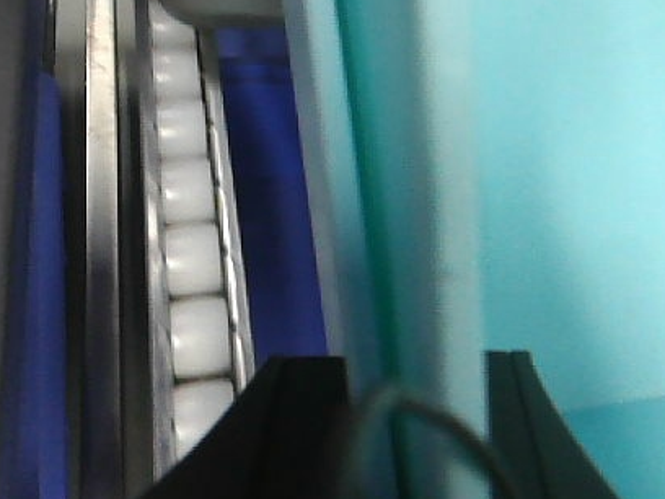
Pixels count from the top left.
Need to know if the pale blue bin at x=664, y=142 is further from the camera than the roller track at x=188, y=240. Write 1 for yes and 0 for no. 0
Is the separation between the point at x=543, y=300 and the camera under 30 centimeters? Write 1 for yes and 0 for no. 1
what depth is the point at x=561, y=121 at Depth: 18.8 centimeters.
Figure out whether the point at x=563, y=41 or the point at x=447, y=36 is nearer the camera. The point at x=447, y=36, it seems.
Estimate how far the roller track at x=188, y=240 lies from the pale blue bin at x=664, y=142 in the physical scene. Straight line: 21.5 centimeters.
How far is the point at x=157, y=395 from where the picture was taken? The camera is 32.6 centimeters from the point at x=157, y=395.
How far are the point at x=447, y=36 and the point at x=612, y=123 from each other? Approximately 12.9 centimeters.
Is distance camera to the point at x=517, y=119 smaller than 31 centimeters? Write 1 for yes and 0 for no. 1
